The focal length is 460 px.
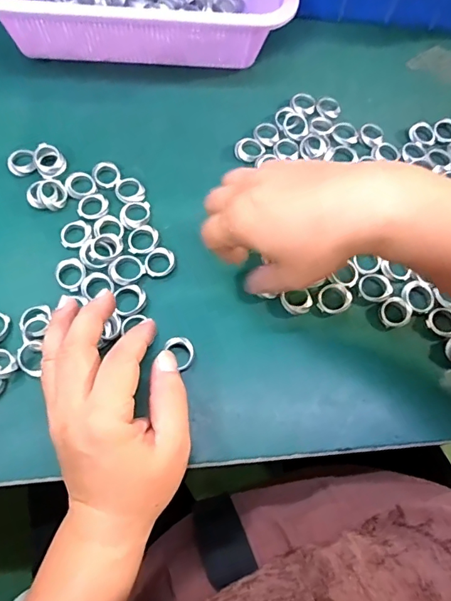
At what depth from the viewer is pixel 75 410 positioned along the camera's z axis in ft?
0.78

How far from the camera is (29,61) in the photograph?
0.40m

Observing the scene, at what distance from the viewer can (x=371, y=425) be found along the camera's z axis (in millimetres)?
321

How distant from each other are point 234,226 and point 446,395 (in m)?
0.20

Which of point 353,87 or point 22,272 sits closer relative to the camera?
point 22,272

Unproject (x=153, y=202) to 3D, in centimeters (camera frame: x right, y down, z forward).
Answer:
(-5.8, -7.9, 36.3)

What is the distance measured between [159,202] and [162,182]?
2.0cm

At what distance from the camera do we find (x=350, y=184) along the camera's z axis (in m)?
0.24

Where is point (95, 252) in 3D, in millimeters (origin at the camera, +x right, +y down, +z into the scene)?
(-97, -35, 333)

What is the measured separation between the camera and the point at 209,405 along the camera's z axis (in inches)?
12.38

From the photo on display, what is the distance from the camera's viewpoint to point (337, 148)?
398mm

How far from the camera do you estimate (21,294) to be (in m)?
0.33

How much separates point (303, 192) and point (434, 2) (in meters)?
0.34

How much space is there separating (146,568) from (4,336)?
0.19 m

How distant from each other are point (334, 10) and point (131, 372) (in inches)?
16.38

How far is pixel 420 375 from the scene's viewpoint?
1.109 feet

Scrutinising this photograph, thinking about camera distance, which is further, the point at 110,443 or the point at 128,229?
the point at 128,229

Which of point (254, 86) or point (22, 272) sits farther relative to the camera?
point (254, 86)

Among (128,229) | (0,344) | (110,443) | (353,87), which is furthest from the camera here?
(353,87)

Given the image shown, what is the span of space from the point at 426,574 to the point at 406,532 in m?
0.03

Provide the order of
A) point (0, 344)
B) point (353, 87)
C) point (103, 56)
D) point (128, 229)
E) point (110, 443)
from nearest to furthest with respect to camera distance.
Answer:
1. point (110, 443)
2. point (0, 344)
3. point (128, 229)
4. point (103, 56)
5. point (353, 87)

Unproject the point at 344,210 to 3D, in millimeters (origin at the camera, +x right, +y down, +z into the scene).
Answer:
(61, -47, 239)

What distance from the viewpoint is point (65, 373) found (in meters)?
0.25
